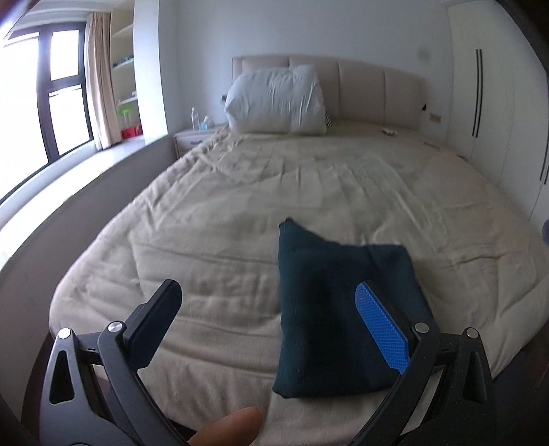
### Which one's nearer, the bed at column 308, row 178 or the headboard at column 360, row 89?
bed

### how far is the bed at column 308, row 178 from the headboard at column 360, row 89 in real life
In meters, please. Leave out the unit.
1.522

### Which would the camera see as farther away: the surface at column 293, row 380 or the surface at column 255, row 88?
surface at column 255, row 88

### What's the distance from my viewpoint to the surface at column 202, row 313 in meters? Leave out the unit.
0.277

